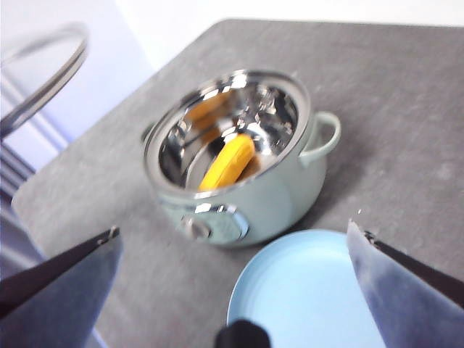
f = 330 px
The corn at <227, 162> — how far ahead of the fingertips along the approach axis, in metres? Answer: That'd be 0.325 m.
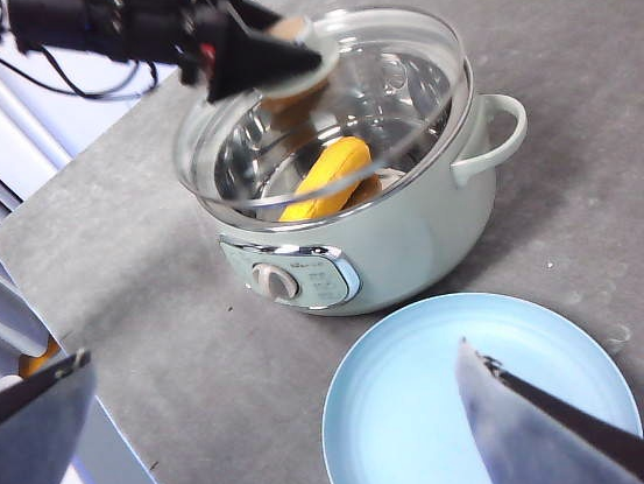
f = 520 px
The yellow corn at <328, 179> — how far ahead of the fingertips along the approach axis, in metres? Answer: That'd be 0.337 m.
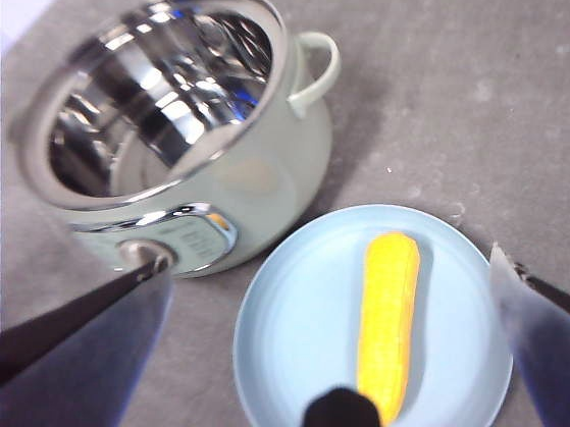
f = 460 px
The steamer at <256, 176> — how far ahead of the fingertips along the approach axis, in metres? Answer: That'd be 0.197 m.
